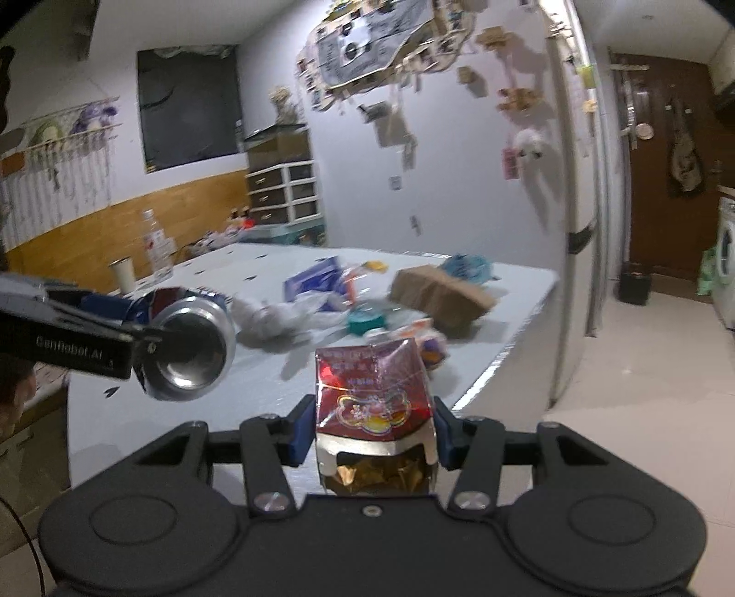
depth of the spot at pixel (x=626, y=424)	1052 mm
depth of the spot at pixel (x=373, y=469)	110 mm
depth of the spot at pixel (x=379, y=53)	1053 mm
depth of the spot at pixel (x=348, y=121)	1327 mm
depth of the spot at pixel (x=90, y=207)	1205 mm
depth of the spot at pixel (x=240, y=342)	446 mm
